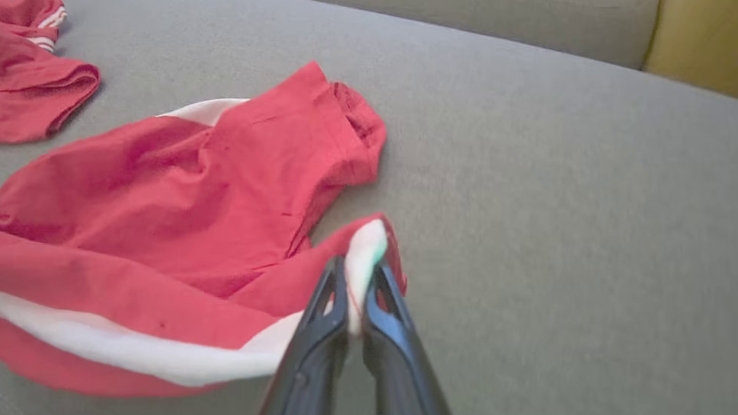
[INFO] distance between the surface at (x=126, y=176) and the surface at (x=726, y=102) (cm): 51.8
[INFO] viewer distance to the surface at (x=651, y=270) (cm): 24.6
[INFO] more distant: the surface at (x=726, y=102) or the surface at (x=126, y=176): surface at (x=726, y=102)
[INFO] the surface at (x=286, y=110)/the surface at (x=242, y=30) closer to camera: surface at (x=286, y=110)
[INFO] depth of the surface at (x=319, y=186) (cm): 26.8
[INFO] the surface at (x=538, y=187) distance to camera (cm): 28.1
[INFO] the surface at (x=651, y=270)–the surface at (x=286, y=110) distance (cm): 28.0
